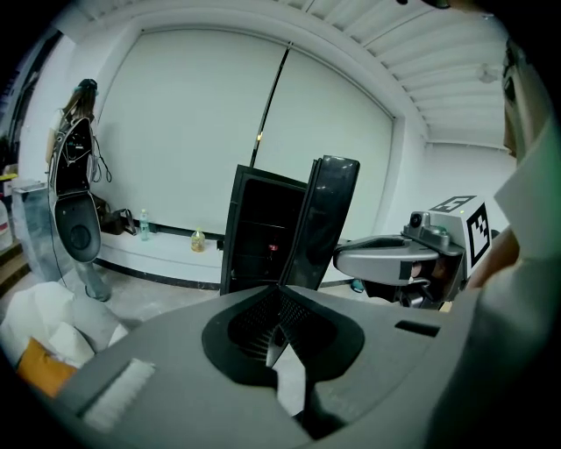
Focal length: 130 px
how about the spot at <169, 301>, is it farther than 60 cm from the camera Yes.
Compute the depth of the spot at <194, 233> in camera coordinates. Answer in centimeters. 93.1
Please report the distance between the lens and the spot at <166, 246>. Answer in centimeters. 87.7
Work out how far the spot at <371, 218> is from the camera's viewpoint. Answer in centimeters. 158.2
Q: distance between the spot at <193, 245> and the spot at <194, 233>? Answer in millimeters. 90
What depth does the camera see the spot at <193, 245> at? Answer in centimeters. 92.0
